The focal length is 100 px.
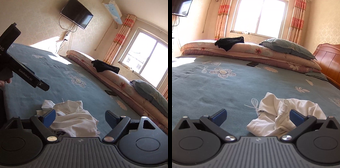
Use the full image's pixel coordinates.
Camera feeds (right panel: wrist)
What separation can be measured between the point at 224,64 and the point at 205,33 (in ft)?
7.095

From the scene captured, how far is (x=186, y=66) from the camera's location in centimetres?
57.9

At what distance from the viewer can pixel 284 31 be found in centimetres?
231.1

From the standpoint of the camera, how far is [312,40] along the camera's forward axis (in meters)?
1.894

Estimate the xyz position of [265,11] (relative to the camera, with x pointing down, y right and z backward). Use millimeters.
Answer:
(-2058, 243, -2168)

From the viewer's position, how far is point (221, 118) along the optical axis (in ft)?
0.381

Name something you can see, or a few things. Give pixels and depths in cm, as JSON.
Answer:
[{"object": "crumpled white cotton garment", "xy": [286, 116], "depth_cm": 22.7}, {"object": "blue-grey flower-printed bed cover", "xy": [220, 90], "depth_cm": 40.8}, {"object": "black phone", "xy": [252, 64], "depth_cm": 96.2}]

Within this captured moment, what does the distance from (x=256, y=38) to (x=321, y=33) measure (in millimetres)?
1685

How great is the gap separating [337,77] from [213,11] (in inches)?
126.38

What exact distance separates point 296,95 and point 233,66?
1.723 ft

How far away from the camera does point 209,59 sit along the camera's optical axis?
834 millimetres

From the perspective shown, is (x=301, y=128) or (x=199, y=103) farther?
(x=199, y=103)

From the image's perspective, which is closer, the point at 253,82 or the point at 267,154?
the point at 267,154

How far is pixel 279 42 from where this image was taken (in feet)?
3.158

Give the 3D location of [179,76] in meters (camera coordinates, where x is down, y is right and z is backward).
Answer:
(-0.050, -0.455, -0.439)

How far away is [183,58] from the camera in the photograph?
2.583 ft

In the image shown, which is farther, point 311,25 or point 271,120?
point 311,25

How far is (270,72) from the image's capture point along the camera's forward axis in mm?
841
